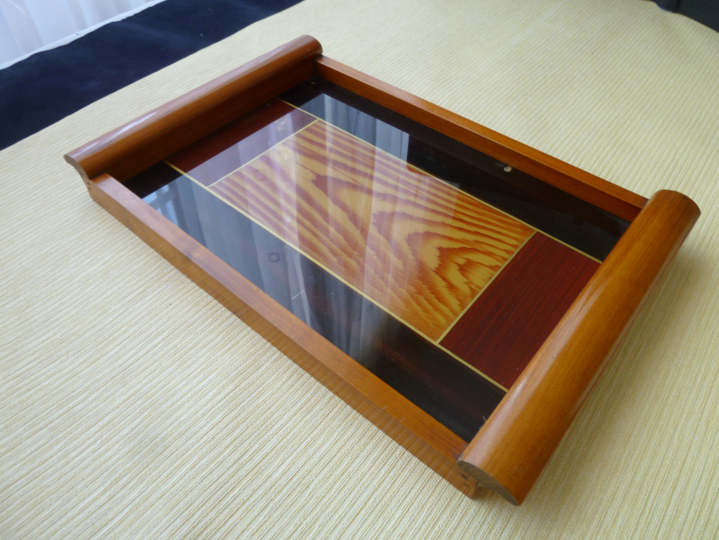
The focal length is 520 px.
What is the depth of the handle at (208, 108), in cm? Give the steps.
Edges: (80, 174), (321, 52)
Actual size ≈ 26.9 cm
Size in the image = √((321 - 80)² + (174 - 52)²) = 270 px
Distance = focal length · actual size / size in the image = 520 · 26.9 / 270 = 51.8 cm
